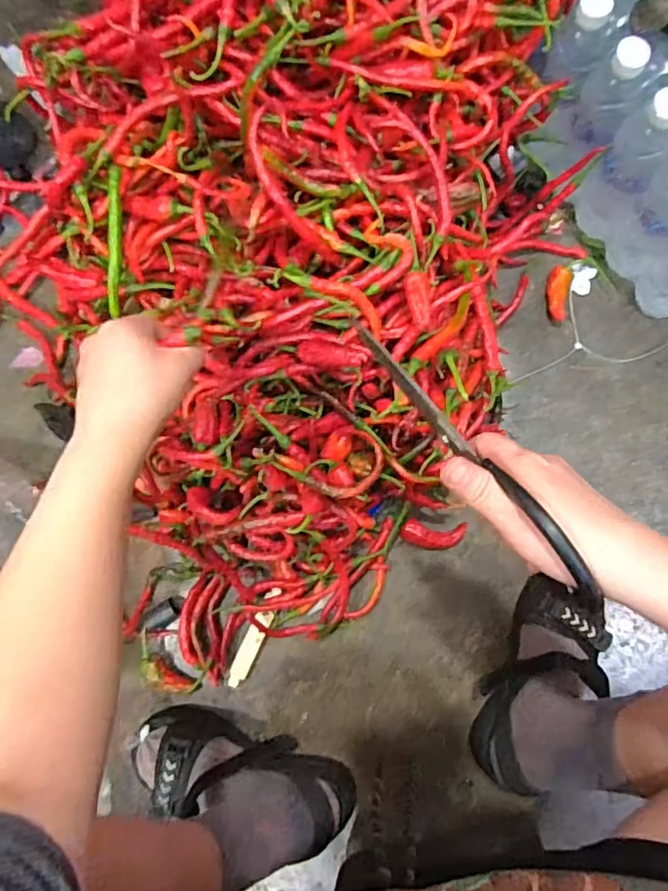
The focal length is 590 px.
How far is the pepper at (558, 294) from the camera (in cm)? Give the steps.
Edge pixels: (562, 264), (553, 322)
Actual span: about 7.3 cm
Span in pixels = sqrt((562 - 553)^2 + (322 - 264)^2) = 59 px
Depth = focal length * actual span / span in pixels = 590 * 7.3 / 59 = 73.0 cm
